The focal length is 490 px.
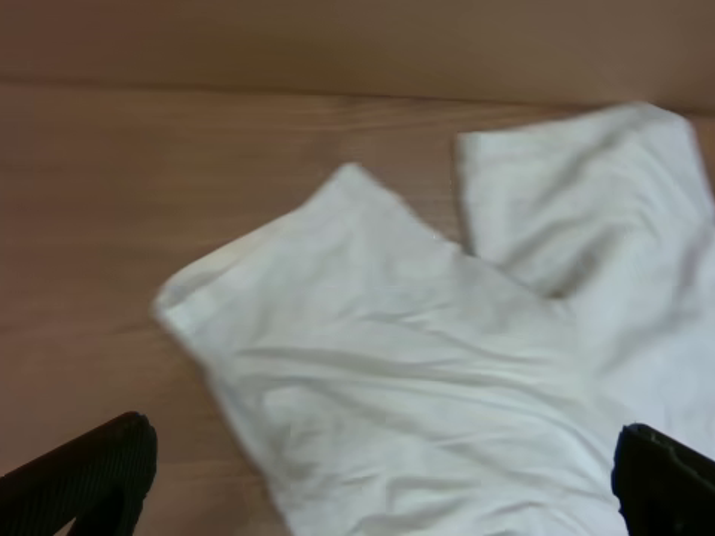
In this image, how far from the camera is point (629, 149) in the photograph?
548 mm

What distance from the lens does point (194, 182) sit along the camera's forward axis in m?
0.50

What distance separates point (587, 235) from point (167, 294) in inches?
17.33

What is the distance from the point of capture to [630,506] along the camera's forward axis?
86 millimetres

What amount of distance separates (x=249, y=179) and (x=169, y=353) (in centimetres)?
18.8

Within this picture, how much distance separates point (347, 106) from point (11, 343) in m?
0.40

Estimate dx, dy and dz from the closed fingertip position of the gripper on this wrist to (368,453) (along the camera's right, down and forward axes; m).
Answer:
(0.006, 0.138, 0.351)

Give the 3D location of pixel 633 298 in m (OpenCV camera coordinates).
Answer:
(0.299, 0.033, 0.503)

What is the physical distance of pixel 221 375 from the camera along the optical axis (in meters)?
0.46

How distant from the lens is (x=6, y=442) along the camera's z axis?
0.43 metres

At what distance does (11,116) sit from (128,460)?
552mm

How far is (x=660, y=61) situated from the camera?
0.48 meters

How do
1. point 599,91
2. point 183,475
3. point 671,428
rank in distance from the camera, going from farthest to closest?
point 599,91
point 671,428
point 183,475

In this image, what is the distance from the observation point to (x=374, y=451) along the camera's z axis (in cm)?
44.7

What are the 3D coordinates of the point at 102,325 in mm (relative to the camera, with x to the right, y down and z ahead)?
(-236, 53, 461)

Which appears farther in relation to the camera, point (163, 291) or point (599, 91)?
point (599, 91)

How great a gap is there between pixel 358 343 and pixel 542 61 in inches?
13.33

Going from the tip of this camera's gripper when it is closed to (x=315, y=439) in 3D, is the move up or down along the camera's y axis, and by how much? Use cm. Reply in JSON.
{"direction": "down", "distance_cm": 12.4}

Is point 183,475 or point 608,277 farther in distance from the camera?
point 608,277

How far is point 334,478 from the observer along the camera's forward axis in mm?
439

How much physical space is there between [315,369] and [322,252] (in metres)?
0.12

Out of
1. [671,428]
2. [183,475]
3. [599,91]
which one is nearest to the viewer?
[183,475]

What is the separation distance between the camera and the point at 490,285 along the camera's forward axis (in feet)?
1.62

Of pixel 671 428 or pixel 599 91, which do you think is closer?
pixel 671 428

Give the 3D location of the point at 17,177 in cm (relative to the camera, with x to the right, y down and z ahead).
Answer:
(-33.2, -8.8, 49.2)

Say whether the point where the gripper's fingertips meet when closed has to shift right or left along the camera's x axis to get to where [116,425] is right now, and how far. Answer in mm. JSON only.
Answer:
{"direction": "left", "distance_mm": 48}

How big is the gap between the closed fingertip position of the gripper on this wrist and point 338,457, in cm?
37.6
